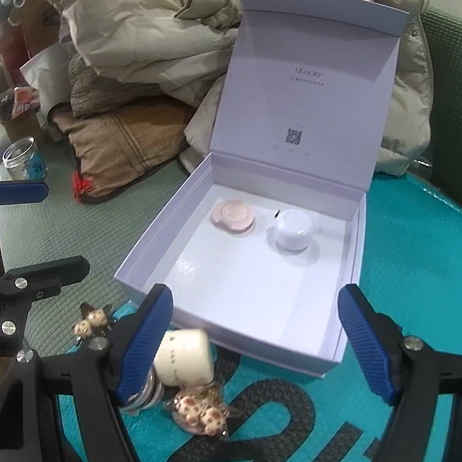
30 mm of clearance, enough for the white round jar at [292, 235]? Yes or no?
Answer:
No
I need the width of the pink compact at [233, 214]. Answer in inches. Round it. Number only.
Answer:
2
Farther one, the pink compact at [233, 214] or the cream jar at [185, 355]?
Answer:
pink compact
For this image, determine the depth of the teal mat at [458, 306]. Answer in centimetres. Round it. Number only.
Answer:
27
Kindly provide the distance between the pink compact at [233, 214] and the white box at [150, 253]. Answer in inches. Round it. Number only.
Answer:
5
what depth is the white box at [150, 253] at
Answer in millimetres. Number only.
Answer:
283
